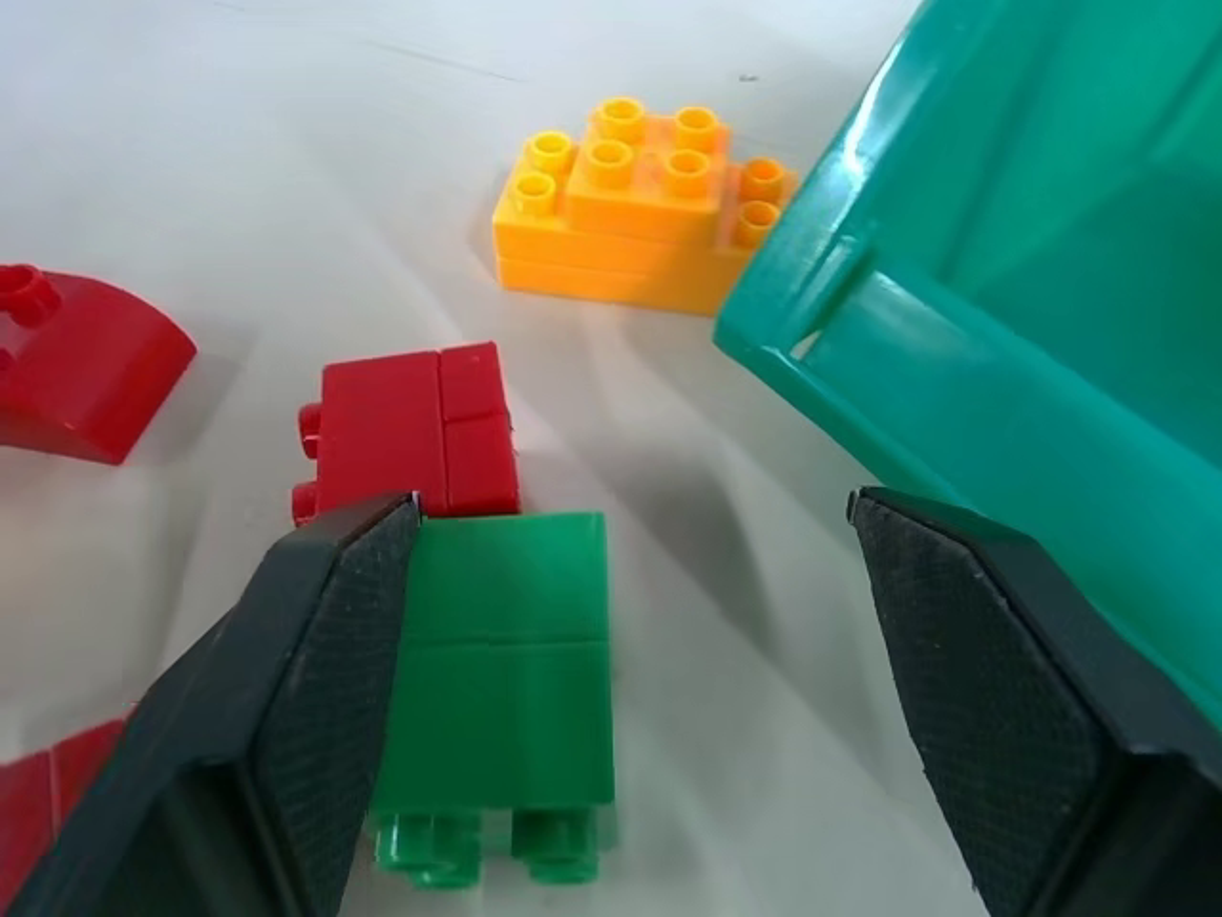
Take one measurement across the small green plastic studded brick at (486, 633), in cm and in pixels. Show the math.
Actual size ≈ 3.7 cm
Opposite edges: (483, 519), (493, 817)
Apparent size = √((493 − 483)² + (817 − 519)²) = 298 px
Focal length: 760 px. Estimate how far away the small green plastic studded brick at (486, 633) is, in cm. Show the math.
Depth = focal length × actual size ÷ apparent size = 760 × 3.7 ÷ 298 = 9.4 cm
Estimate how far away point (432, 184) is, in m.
0.185
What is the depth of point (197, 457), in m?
0.138
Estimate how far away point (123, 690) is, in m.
0.114
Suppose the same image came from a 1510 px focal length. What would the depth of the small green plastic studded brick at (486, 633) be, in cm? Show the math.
Depth = focal length × actual size ÷ apparent size = 1510 × 3.7 ÷ 298 = 18.7 cm
